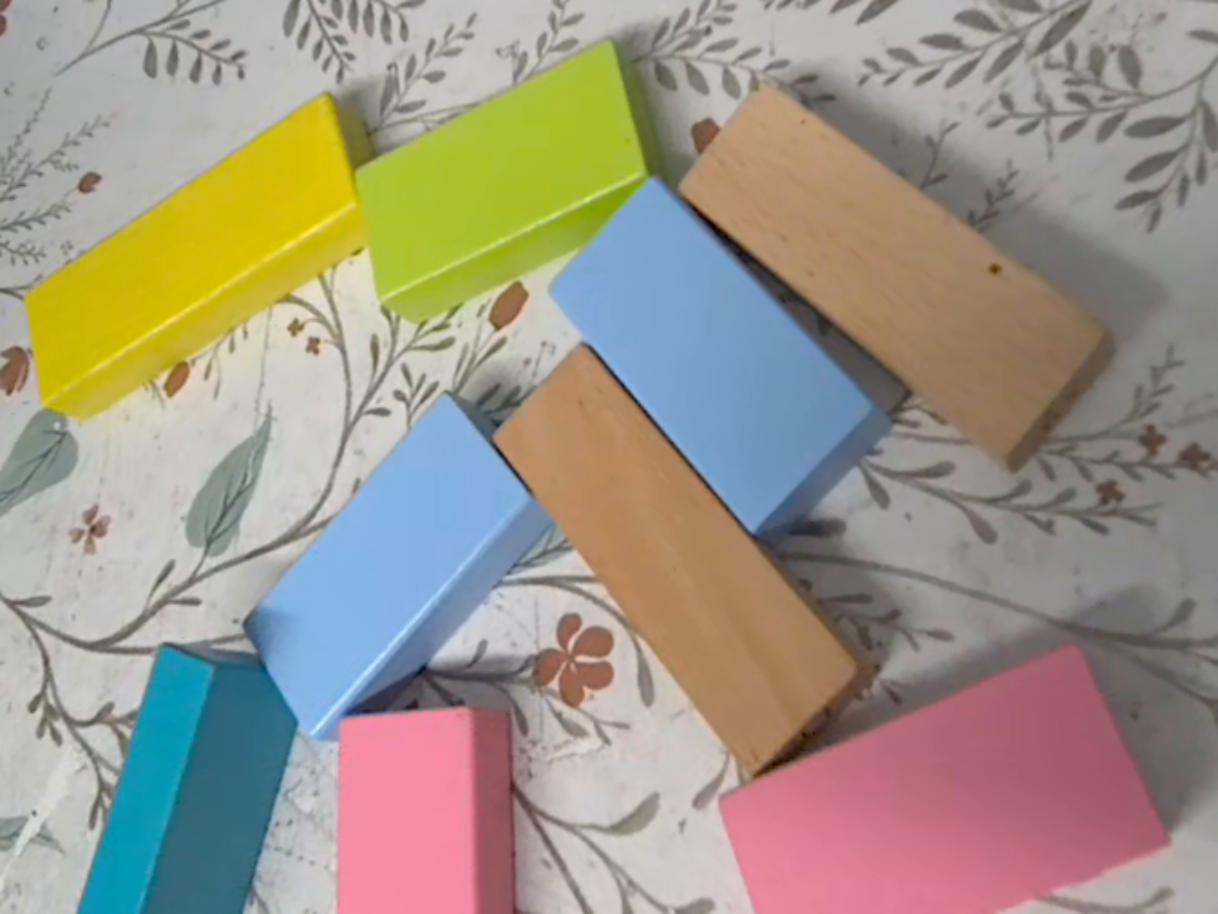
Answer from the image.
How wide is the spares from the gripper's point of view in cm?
2.4 centimetres

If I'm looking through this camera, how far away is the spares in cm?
20.9 centimetres

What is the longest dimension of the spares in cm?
7.6 centimetres

